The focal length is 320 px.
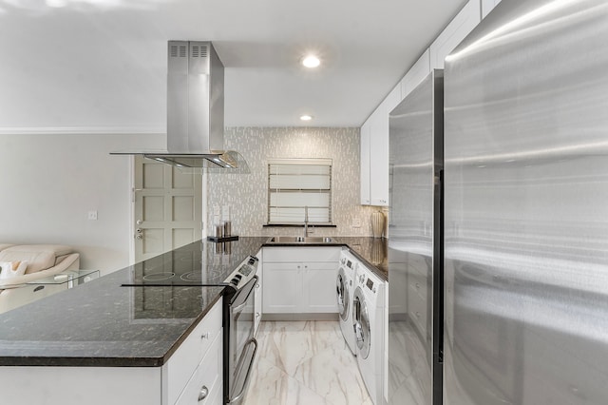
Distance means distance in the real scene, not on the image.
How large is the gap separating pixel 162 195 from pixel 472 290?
14.2 ft

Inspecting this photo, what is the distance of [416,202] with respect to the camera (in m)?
1.19

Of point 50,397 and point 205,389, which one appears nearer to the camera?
point 50,397

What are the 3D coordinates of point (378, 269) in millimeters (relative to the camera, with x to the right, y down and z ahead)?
(490, 440, 2100)

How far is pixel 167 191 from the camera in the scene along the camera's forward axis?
4.39m

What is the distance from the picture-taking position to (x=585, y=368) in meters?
0.45

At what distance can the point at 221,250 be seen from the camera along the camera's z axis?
2.98 metres

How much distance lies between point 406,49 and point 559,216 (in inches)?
73.9

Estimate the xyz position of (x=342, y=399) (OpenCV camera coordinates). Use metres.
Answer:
(0.26, 1.33, 2.16)

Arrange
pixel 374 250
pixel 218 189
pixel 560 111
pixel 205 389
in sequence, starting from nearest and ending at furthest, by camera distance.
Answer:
pixel 560 111 → pixel 205 389 → pixel 374 250 → pixel 218 189

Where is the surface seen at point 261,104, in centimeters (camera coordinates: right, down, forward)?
(-43, -99, 322)

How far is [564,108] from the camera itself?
0.49 m

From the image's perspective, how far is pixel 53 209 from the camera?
14.1 ft

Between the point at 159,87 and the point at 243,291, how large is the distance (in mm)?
2016

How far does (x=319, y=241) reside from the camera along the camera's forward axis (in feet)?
12.9

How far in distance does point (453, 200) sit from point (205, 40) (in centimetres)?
181

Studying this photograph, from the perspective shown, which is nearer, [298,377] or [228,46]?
[228,46]

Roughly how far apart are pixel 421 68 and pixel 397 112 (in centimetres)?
90

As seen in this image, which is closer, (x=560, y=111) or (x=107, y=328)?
(x=560, y=111)

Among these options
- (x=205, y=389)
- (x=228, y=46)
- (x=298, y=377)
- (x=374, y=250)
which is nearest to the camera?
(x=205, y=389)

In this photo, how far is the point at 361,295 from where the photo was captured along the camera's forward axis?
91.2 inches

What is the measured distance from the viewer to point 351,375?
8.04 feet

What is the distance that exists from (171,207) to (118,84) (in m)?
1.97
